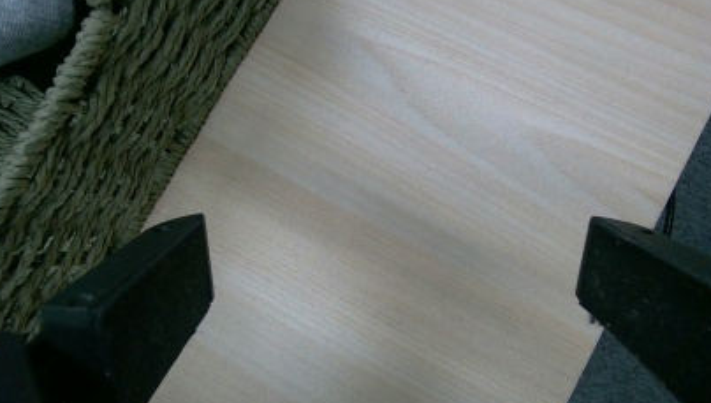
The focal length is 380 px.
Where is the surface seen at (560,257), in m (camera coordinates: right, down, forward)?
(0.085, 0.023, 0.156)

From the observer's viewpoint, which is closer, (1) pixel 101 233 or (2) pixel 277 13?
(1) pixel 101 233

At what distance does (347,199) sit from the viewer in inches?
6.57

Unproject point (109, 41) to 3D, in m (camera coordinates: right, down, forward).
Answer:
(-0.070, -0.045, 0.109)

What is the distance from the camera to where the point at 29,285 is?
129 mm

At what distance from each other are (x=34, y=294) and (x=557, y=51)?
223 mm

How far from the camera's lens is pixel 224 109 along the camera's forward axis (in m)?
0.175

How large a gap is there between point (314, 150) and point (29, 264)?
108 millimetres

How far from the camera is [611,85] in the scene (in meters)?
0.159

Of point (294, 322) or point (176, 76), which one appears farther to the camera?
point (294, 322)

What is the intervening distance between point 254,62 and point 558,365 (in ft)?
0.606

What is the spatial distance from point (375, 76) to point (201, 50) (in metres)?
0.072

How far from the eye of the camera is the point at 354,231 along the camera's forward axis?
0.543ft

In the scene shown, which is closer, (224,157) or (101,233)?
(101,233)

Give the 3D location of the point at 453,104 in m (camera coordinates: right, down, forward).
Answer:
(0.042, -0.042, 0.165)

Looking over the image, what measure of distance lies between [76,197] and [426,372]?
5.74 inches

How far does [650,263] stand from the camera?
7.1cm

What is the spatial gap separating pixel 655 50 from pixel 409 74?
0.340ft

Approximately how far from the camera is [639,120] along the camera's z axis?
6.19 inches

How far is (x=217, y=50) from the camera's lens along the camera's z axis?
15.5 cm

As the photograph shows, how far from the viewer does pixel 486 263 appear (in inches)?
6.26
